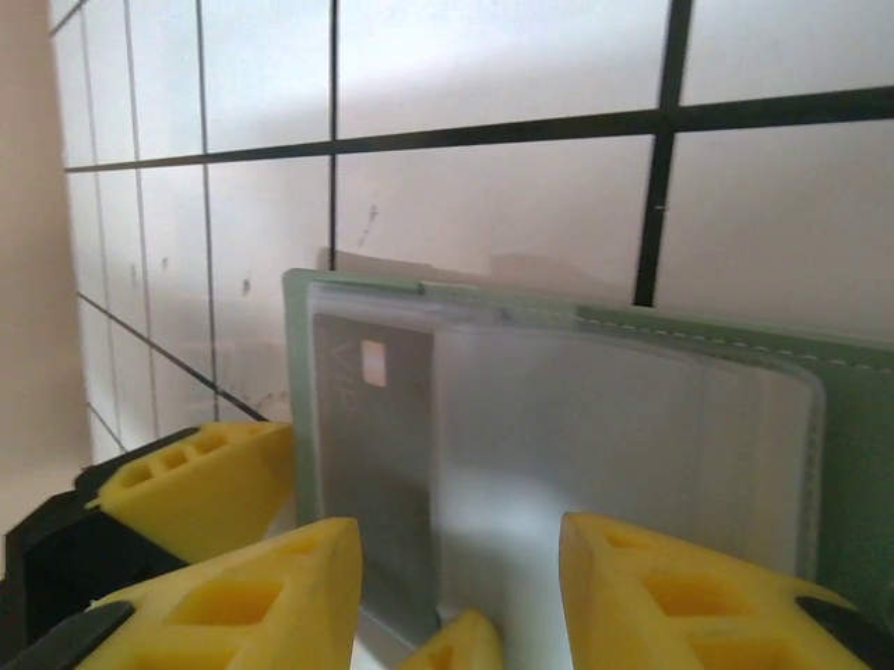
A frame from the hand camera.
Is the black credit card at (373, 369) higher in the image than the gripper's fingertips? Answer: Yes.
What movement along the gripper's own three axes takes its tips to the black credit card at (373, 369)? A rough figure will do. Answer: Shift 1 in left, 0 in up and 2 in forward.
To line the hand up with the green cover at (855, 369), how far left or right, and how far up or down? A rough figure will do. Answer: The offset is 2 in right and 1 in up.
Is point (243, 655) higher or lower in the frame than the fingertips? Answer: Point (243, 655) is lower in the frame.
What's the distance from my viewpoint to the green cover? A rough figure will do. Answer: The green cover sits about 3 in away.
